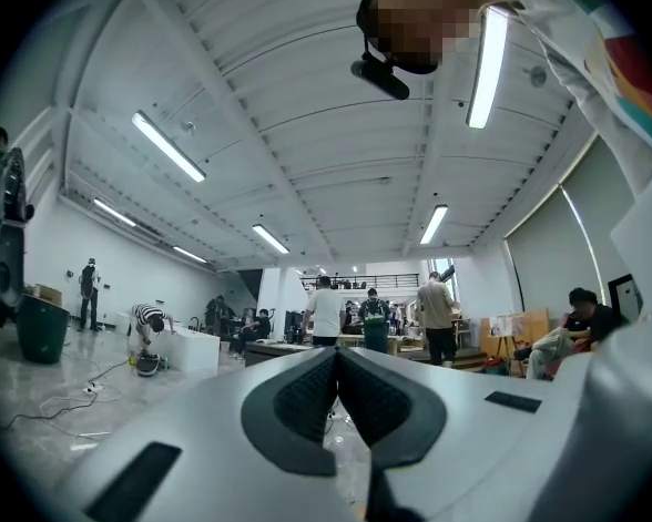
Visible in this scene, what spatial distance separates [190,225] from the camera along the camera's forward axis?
133.58 inches

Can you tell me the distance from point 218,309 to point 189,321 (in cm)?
141.5

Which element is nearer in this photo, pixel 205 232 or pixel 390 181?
pixel 390 181

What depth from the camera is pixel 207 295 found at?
5.247 metres

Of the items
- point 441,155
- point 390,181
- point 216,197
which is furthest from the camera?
point 216,197

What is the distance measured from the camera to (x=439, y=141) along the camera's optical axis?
4.422 feet

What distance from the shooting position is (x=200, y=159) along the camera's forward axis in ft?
5.949

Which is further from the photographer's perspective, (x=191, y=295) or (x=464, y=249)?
(x=191, y=295)

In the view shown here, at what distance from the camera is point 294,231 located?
3.600 metres

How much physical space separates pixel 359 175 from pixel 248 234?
9.471ft

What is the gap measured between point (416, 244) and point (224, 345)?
18.826 feet

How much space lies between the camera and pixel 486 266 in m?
2.939

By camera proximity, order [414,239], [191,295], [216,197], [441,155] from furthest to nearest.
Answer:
[191,295] > [414,239] > [216,197] > [441,155]

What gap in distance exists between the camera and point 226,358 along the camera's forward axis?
10.245 ft

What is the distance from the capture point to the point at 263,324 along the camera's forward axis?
3.808 meters

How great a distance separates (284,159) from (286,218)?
4.480 feet

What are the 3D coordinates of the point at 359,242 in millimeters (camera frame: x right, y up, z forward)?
(807, 455, 3947)

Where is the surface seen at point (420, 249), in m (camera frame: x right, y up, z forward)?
(2.438, 0.299, 3.948)

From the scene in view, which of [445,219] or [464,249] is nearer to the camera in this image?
[445,219]

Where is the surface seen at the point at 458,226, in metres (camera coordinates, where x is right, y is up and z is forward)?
(2.798, 0.755, 2.945)

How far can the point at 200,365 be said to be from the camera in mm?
2123

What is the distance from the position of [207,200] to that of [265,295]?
10.226 ft

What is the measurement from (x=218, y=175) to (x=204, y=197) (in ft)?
2.451
